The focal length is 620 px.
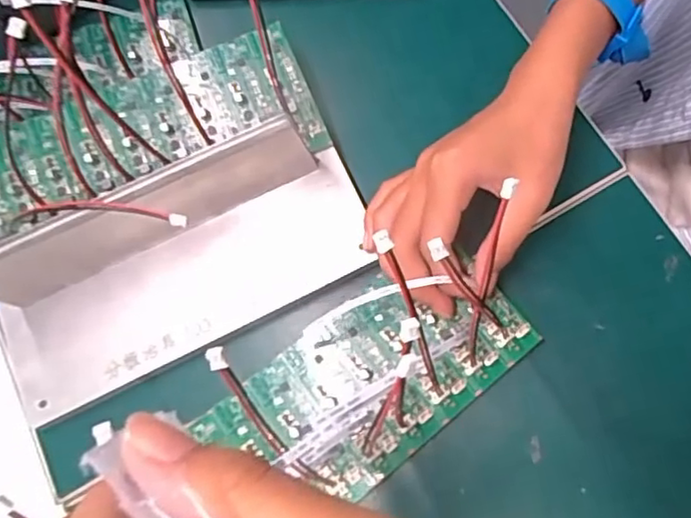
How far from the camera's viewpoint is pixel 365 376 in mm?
333

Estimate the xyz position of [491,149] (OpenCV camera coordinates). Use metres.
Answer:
(0.071, -0.054, 0.295)

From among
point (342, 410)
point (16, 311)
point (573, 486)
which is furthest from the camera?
point (16, 311)

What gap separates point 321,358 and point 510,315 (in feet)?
0.337

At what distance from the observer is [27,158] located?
39.1 centimetres

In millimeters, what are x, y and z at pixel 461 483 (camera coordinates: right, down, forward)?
(59, 112, 310)

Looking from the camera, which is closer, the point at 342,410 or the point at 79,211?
the point at 342,410

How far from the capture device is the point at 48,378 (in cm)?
36.4

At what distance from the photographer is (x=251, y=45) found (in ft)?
1.242

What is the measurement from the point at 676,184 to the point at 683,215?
25mm

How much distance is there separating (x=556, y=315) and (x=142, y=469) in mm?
243

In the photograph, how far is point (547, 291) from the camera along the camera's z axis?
0.327 m

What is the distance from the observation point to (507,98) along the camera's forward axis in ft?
1.053

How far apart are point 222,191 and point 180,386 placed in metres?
0.110

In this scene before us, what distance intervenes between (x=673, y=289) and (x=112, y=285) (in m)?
0.306

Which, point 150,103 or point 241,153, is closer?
point 241,153

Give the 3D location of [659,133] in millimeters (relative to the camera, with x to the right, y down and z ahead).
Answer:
(206, -83, 378)

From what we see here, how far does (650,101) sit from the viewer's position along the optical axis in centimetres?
41.4

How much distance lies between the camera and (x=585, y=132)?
33.9 centimetres

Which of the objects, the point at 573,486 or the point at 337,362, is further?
the point at 337,362

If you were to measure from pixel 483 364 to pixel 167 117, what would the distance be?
0.227m

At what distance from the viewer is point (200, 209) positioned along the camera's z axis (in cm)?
35.7

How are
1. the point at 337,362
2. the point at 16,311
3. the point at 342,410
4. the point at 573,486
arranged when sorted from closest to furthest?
the point at 342,410 → the point at 573,486 → the point at 337,362 → the point at 16,311
